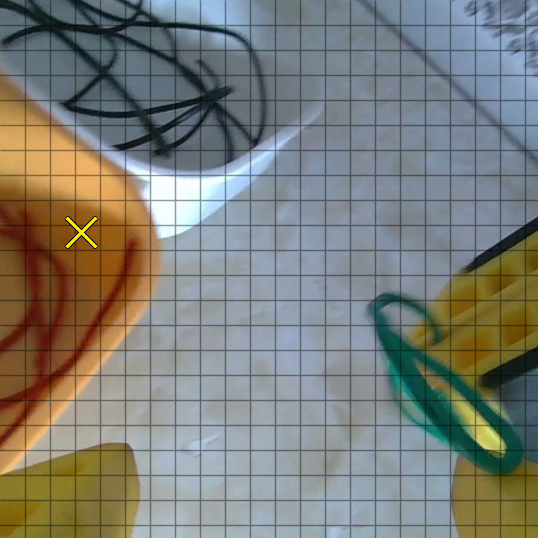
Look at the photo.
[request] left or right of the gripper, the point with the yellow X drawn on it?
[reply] left
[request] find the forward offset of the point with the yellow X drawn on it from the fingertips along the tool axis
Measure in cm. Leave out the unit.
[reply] 13.0
